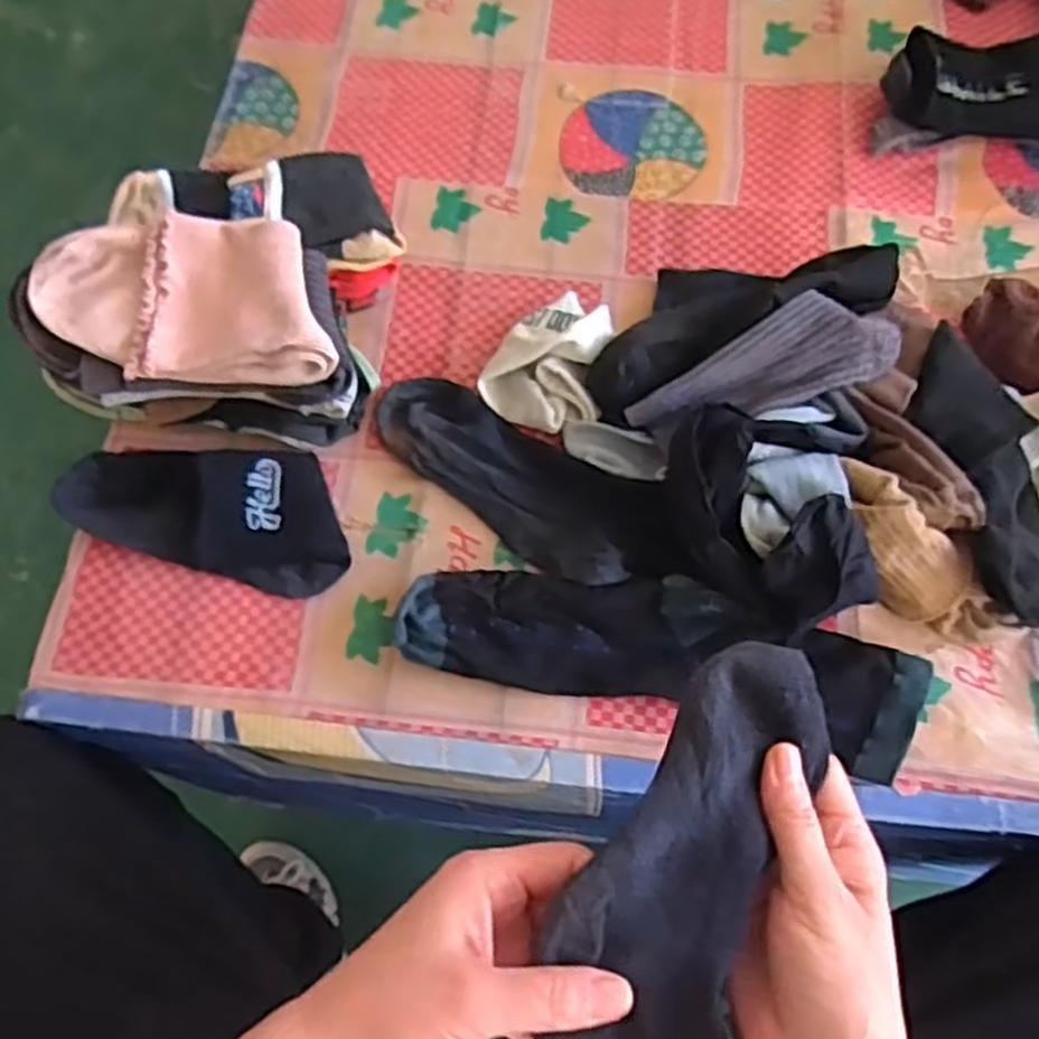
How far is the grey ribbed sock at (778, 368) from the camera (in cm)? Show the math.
Edge pixels: (624, 412), (897, 325)
True size ≈ 17.4 cm
Apparent size = √((897 − 624)² + (412 − 325)²) = 287 px
Focal length ≈ 890 px
Distance = focal length × true size ÷ apparent size = 890 × 17.4 ÷ 287 = 54.0 cm
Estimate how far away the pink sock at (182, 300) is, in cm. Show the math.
Edge pixels: (27, 294), (309, 301)
True size ≈ 16.0 cm
Apparent size = √((309 − 27)² + (301 − 294)²) = 282 px
Distance = focal length × true size ÷ apparent size = 890 × 16.0 ÷ 282 = 50.5 cm
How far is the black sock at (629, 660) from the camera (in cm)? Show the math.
Edge pixels: (405, 592), (918, 725)
True size ≈ 30.4 cm
Apparent size = √((918 − 405)² + (725 − 592)²) = 530 px
Distance = focal length × true size ÷ apparent size = 890 × 30.4 ÷ 530 = 51.0 cm
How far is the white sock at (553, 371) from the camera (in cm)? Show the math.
Edge pixels: (556, 299), (556, 435)
True size ≈ 8.8 cm
Apparent size = 435 − 299 = 136 px
Distance = focal length × true size ÷ apparent size = 890 × 8.8 ÷ 136 = 57.6 cm
